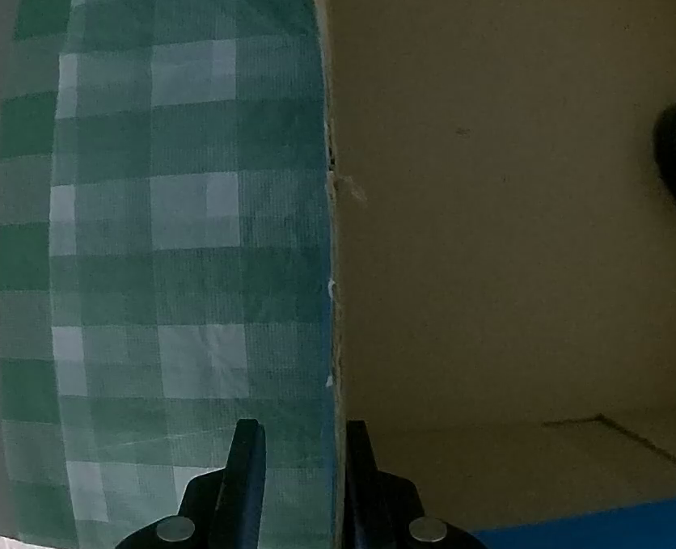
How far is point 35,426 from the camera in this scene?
0.609 feet

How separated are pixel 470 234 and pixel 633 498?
116 mm

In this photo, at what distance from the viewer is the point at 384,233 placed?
19.2 cm

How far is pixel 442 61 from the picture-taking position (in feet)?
0.63

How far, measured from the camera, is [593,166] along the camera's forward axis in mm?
198

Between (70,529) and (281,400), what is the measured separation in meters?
0.12

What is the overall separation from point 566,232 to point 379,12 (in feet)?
0.40

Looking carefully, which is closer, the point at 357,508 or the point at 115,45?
the point at 357,508

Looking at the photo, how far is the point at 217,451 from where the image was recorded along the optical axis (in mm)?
191

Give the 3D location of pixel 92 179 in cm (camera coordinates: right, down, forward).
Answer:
(-10.0, -4.0, 18.6)

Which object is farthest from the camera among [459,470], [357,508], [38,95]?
[38,95]

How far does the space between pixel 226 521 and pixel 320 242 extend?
12.6 centimetres

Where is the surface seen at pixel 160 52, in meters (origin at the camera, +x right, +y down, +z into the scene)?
(-0.072, -0.095, 0.187)

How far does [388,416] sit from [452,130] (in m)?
0.12

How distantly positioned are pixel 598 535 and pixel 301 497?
128 millimetres

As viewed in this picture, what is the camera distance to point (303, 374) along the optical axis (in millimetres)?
193

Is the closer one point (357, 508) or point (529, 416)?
point (357, 508)

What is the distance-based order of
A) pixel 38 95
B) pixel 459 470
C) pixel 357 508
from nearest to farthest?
pixel 357 508
pixel 459 470
pixel 38 95

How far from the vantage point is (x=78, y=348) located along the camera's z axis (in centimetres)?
18.7

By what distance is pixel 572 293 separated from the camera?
0.20 meters

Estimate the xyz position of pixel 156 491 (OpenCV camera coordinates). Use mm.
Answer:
(-77, 93, 190)

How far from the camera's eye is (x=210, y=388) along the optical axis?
0.625 feet

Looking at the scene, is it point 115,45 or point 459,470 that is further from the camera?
point 115,45
